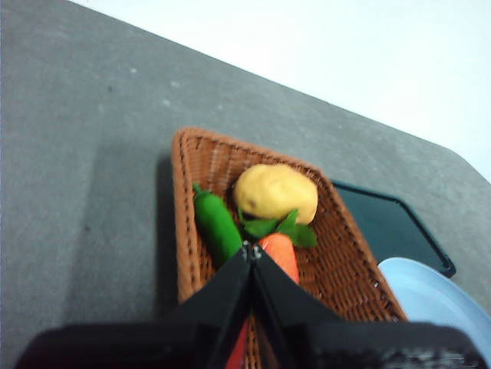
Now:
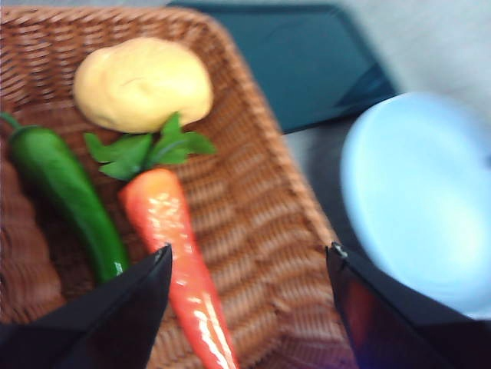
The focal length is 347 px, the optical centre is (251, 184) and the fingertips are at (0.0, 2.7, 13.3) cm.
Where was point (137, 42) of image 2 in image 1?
[281, 166]
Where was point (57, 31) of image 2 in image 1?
[234, 152]
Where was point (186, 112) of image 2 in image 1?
[301, 213]
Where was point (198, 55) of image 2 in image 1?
[314, 184]
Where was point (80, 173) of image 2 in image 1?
[234, 224]
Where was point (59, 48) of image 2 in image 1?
[230, 162]
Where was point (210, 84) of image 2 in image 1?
[318, 203]
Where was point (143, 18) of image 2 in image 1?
[281, 159]
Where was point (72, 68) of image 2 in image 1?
[231, 176]
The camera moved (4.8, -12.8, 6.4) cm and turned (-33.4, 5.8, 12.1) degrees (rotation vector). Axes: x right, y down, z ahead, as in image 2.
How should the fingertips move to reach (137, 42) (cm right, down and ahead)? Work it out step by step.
Match in image 1: (281, 166)
Lens distortion: small
Corrected for the turn = (281, 166) rotated by (33.4, -5.8, -12.1) degrees = (217, -73)
Disparity in y = -73 - 42 = -115 px
Pixels from centre = -73 - 184 = -257 px
Depth = (focal length * move down - pixels from centre * move ahead) / disparity = (347 * (-12.8) - (-257) * 6.4) / (-115) = (-4441.6 - (-1644.8)) / (-115) = -2796.8 / (-115) = 24.3 cm
Right of the camera = (x - centre x) * depth / focal length = (137 - 251) * 24.3 / 347 = -8.0 cm
Down from the camera = (y - centre y) * depth / focal length = (42 - 184) * 24.3 / 347 = -9.9 cm
Offset = (right, down, depth) - fingertips = (-8.0, -9.9, 24.3) - (0.0, 2.7, 13.3) = (-8.0, -12.6, 11.0) cm
Is that point where the fingertips would close? no
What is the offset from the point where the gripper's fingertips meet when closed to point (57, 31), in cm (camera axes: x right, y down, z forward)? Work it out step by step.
Match in image 1: (234, 152)
Lens distortion: small
Corrected for the turn = (234, 152) rotated by (33.4, -5.8, -12.1) degrees = (154, -83)
Disparity in y = -83 - 31 = -114 px
Pixels from centre = -83 - 184 = -267 px
Depth = (focal length * move down - pixels from centre * move ahead) / disparity = (347 * (-12.8) - (-267) * 6.4) / (-114) = (-4441.6 - (-1708.8)) / (-114) = -2732.8 / (-114) = 24.0 cm
Right of the camera = (x - centre x) * depth / focal length = (57 - 251) * 24.0 / 347 = -13.4 cm
Down from the camera = (y - centre y) * depth / focal length = (31 - 184) * 24.0 / 347 = -10.6 cm
Offset = (right, down, depth) - fingertips = (-13.4, -10.6, 24.0) - (0.0, 2.7, 13.3) = (-13.4, -13.3, 10.7) cm
Is that point where the fingertips would close? no
